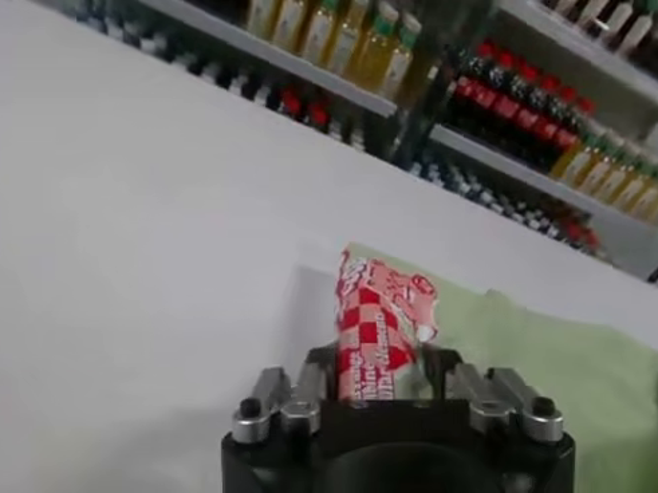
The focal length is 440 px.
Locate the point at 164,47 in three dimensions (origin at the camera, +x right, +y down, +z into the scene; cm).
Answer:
(-42.1, -51.0, 115.3)

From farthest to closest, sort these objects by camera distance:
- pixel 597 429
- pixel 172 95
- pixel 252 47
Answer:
pixel 252 47 > pixel 172 95 > pixel 597 429

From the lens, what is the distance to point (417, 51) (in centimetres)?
113.0

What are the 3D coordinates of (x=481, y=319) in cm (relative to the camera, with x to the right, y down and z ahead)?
(12.2, 5.8, 34.3)

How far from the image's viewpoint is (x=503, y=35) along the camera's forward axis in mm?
1329

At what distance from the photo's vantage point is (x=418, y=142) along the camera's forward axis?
1130mm

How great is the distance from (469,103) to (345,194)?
933mm

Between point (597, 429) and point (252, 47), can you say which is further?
point (252, 47)

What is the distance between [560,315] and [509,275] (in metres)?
0.059

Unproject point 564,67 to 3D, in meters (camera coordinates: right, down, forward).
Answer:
(0.784, -0.594, 1.405)

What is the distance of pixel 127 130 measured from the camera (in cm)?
34.2

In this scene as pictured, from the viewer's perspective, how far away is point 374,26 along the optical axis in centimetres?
109.9

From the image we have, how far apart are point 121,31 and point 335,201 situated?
1010 millimetres

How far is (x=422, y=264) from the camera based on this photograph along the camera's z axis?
1.212 ft

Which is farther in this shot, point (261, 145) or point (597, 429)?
point (261, 145)

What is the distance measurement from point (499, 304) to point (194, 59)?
1157 millimetres

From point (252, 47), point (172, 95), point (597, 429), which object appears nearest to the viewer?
point (597, 429)

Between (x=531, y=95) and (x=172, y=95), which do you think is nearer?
(x=172, y=95)

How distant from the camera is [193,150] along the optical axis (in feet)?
1.178

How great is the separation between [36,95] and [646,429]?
51.1cm

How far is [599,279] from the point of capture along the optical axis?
1.713 feet

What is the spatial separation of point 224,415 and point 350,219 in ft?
0.709

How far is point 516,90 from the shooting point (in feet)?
3.857
